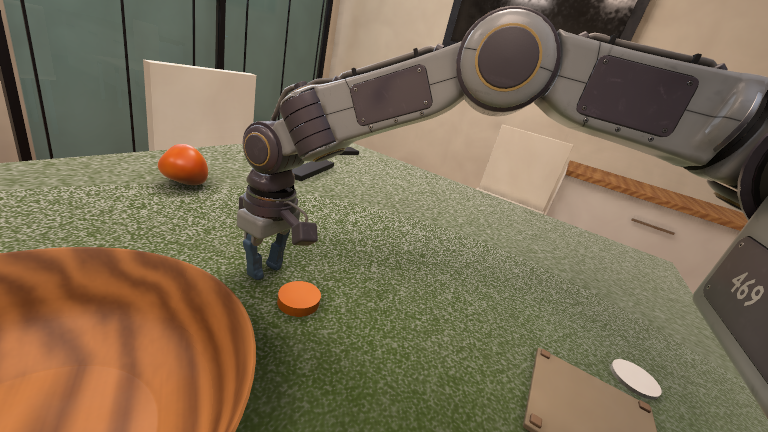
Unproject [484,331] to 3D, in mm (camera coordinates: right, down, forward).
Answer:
(148, 170, 483)

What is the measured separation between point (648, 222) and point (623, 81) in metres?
2.192

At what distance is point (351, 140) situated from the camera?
0.367 meters

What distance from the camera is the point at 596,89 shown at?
0.281 meters

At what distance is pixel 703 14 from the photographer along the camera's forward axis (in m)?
2.157

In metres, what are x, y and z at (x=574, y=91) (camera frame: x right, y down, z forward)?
(0.165, -0.108, 0.286)

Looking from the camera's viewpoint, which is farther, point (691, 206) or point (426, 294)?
point (691, 206)

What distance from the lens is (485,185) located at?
2.294 meters

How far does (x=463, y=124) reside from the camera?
3.095m

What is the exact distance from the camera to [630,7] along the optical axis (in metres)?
2.230

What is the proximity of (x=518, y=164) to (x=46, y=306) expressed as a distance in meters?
2.238

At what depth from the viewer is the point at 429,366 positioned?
0.401 metres

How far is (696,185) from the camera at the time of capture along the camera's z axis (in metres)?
2.387

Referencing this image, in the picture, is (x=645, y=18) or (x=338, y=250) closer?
(x=338, y=250)

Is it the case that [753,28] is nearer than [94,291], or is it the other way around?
[94,291]

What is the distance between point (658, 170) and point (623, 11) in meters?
1.159

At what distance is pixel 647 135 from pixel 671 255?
7.407ft

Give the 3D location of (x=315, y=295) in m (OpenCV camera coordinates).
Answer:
(-0.093, 0.108, 0.449)

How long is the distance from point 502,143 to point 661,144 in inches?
79.21

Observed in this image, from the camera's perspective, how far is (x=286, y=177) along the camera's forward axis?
0.432 metres

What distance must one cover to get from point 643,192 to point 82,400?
2.478 m

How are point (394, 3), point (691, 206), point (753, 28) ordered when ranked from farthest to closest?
point (394, 3) > point (753, 28) > point (691, 206)

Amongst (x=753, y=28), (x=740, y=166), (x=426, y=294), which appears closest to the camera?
(x=740, y=166)
